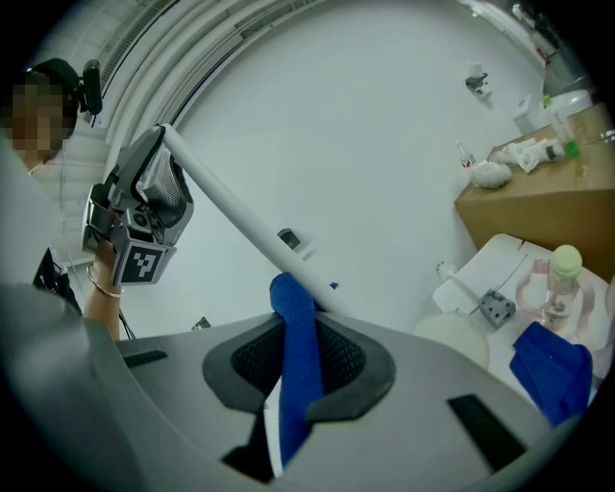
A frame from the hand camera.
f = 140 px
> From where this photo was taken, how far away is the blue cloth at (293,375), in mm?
Roughly 75 mm.
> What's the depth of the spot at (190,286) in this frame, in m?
1.069 m or so.
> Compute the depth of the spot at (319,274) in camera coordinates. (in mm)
Around 757 mm.
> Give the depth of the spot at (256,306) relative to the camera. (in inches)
I'd estimate 35.3 in.
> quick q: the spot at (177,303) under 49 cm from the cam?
No
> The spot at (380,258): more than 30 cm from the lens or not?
Yes
